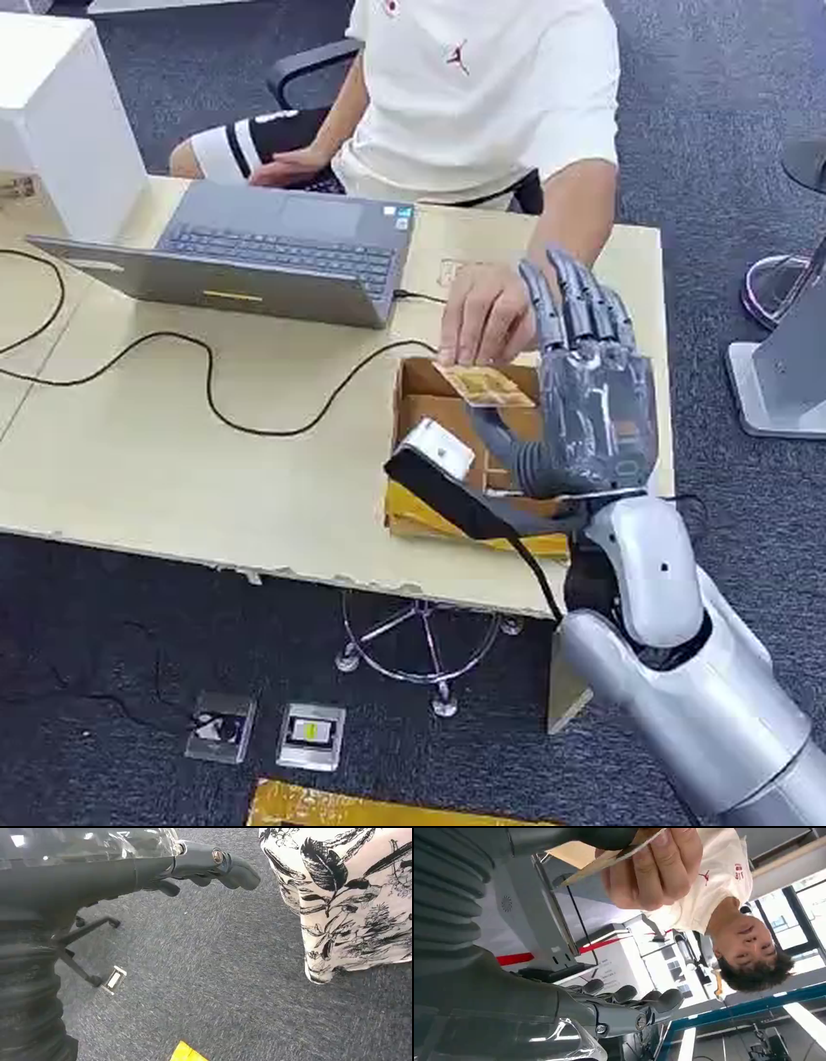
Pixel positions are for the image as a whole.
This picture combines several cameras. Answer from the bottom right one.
is the camera less than 5 metres away from pixel (602, 897)
Answer: yes
